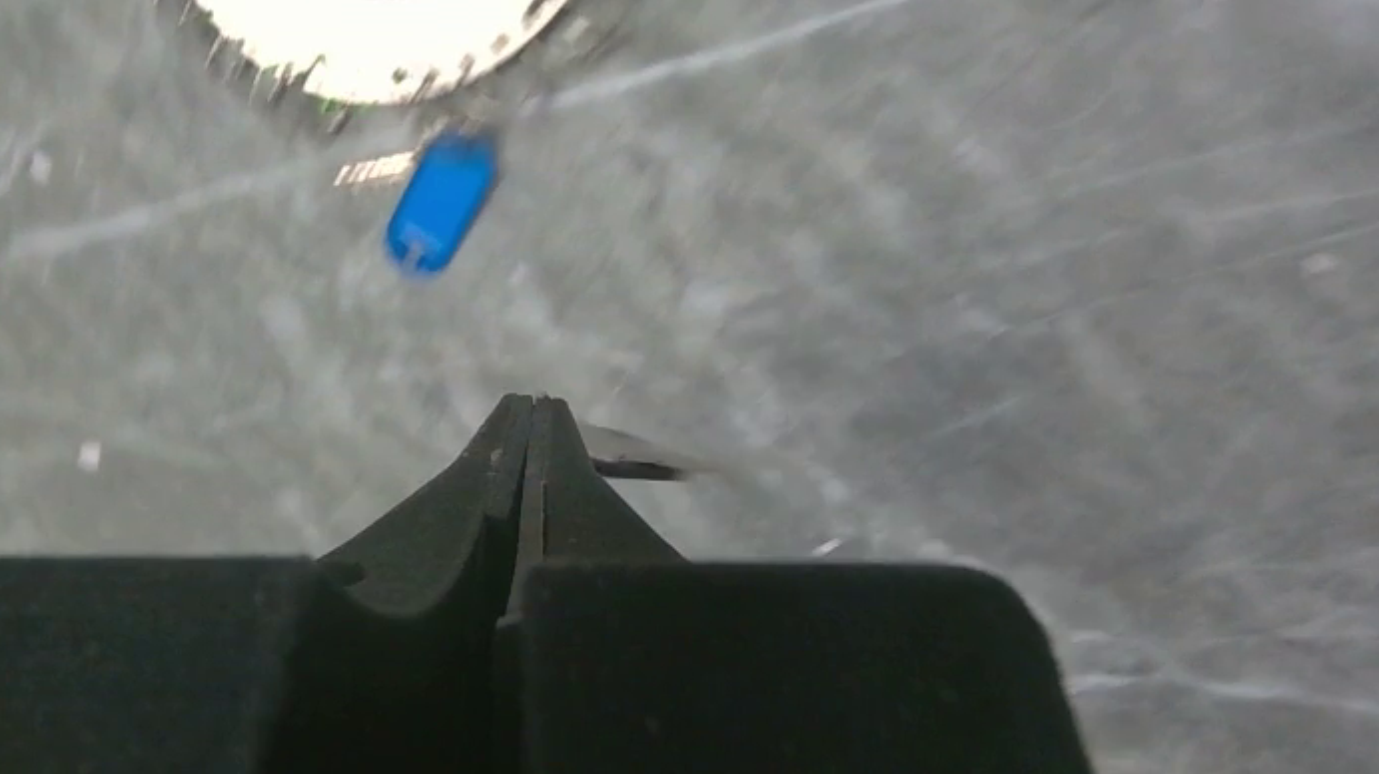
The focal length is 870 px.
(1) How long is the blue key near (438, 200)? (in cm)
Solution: 4.9
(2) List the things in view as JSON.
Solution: ["blue tag-like object", "bright white round object", "black gripper", "grey marbled surface"]
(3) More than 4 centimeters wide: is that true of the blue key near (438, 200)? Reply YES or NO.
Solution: NO.
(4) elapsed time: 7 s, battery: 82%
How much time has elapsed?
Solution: The elapsed time is 7 s.
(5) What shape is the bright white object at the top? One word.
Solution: Round
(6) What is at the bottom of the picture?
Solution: A dark gripper
